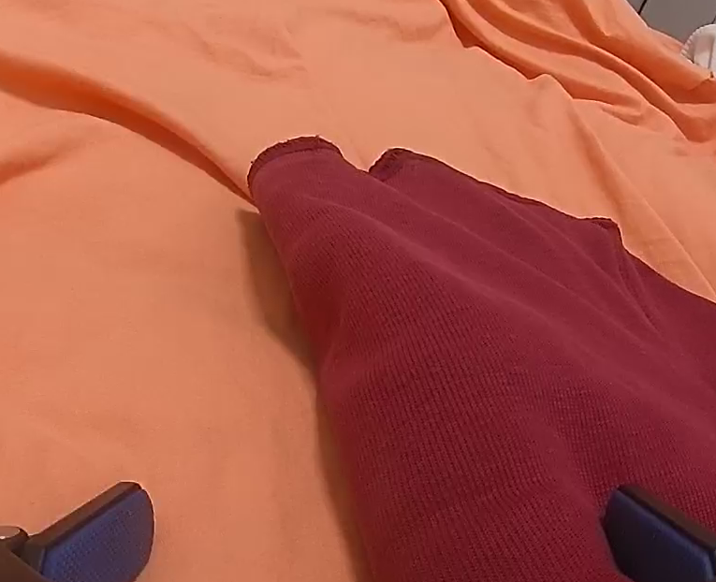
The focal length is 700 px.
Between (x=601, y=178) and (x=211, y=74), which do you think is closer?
(x=211, y=74)

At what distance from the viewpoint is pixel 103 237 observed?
24.9cm

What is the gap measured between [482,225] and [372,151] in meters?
0.121

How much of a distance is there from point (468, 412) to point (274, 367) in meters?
0.080

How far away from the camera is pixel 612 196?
46.9 cm

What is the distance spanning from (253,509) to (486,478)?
6.4cm

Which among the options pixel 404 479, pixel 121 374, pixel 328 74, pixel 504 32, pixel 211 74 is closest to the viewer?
pixel 404 479

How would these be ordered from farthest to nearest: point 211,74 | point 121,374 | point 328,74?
point 328,74
point 211,74
point 121,374

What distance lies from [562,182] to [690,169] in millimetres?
186

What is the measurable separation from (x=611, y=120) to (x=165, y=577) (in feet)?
2.154

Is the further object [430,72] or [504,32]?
[504,32]

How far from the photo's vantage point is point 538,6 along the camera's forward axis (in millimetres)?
748

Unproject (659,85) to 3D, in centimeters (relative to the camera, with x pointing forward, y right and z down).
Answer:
(75.9, 35.8, -25.0)

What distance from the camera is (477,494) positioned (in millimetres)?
149

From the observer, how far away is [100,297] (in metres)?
0.225

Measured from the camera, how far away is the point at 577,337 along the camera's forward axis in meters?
0.229

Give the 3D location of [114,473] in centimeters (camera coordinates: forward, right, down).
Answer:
(17.0, -6.4, 4.7)

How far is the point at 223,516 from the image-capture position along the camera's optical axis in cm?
17.2

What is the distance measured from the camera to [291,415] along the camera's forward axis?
21.0 centimetres

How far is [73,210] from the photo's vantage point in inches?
10.04

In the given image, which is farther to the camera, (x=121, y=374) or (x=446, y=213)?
(x=446, y=213)

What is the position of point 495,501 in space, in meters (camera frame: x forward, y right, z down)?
(0.147, 0.030, 0.046)

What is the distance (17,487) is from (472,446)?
11.1 centimetres
